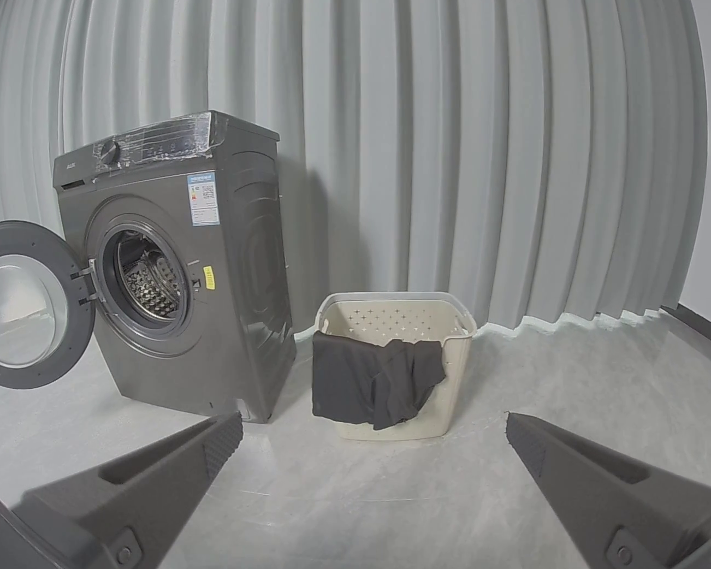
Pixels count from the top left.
Which object, the point at (439, 289) or the point at (165, 299), has more distance to the camera? Answer in a sentence.
=> Out of the point at (439, 289) and the point at (165, 299), the one further from the camera is the point at (439, 289).
what is distance of the point at (371, 126) to the camera
Answer in cm. Tell me briefly.
=> The point at (371, 126) is at a depth of 98.8 cm.
Work out how far the point at (163, 185) is from the camera's viewpoint. Answer in cm. Tell me briefly.
=> The camera depth at the point at (163, 185) is 54.3 cm.
depth from camera for the point at (199, 313)
Answer in cm. Answer in a sentence.
=> The distance between the lens and the point at (199, 313) is 66.1 cm.
Give the depth of the point at (375, 94) relative to the camera. Answer in cm. Answer in a sentence.
=> Judging by eye, the point at (375, 94) is 93.0 cm from the camera.
